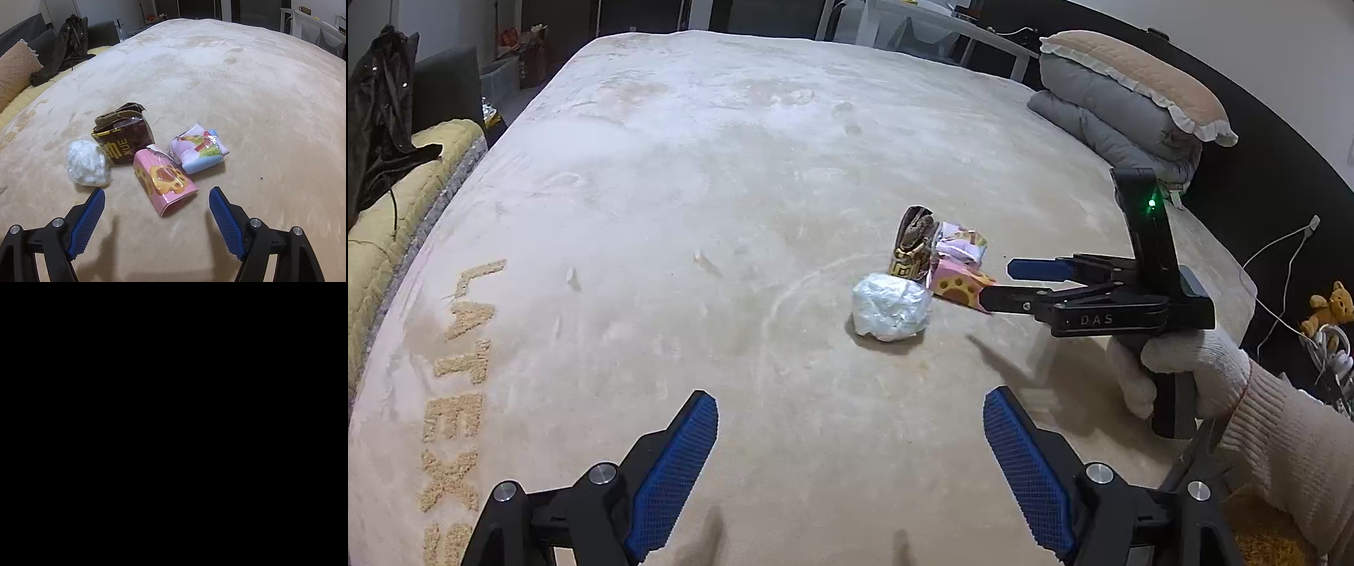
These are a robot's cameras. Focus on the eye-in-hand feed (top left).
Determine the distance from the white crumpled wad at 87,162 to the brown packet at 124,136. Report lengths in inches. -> about 1.8 in
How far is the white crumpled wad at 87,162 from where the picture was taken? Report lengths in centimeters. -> about 14.4 cm
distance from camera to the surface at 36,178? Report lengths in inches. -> about 6.5 in
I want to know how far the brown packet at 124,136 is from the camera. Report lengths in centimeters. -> about 15.3 cm
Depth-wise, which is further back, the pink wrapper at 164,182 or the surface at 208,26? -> the surface at 208,26
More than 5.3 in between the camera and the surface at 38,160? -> yes
